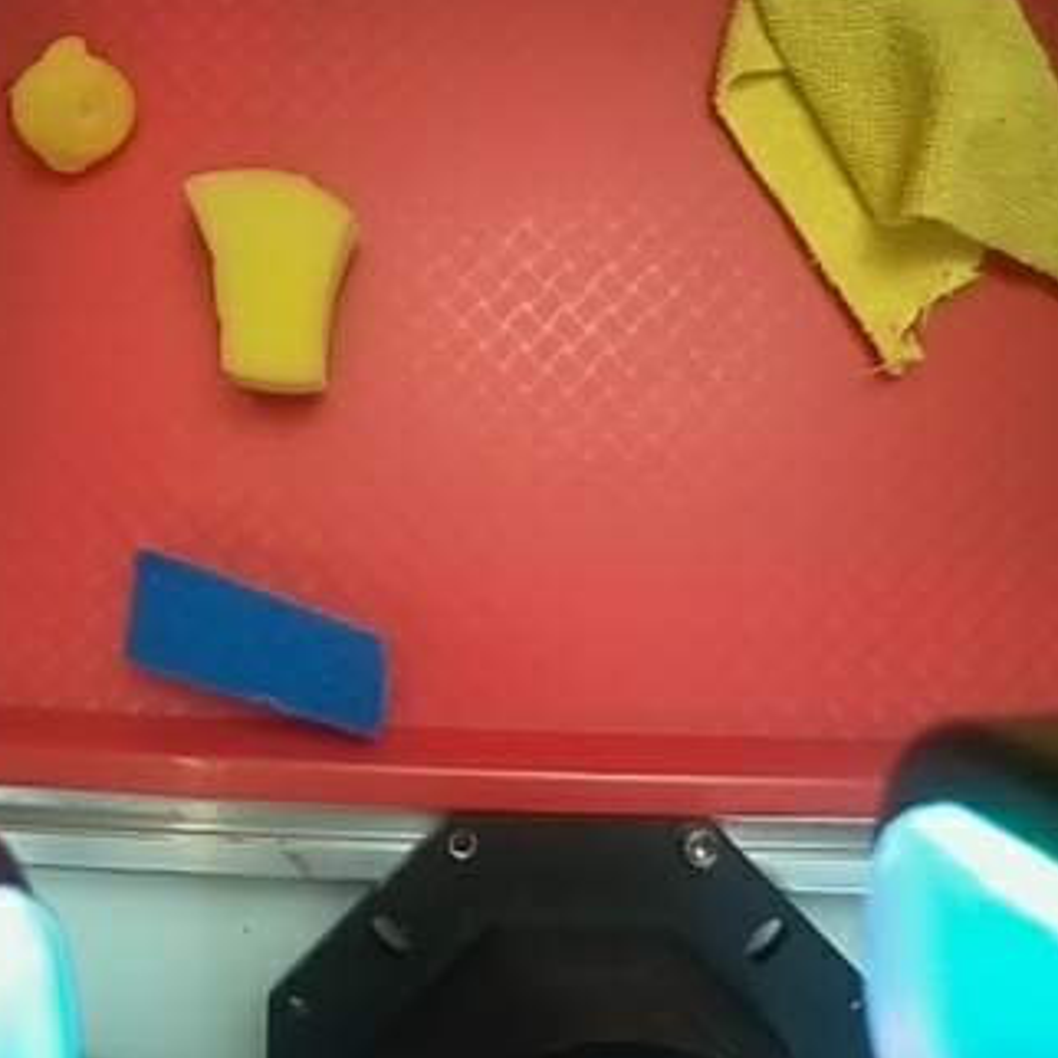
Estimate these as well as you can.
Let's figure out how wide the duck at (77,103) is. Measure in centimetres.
about 3.2 cm
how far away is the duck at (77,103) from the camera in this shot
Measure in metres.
about 0.298 m
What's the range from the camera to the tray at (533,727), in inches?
about 11.5 in
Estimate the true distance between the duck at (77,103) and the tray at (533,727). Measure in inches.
about 8.4 in
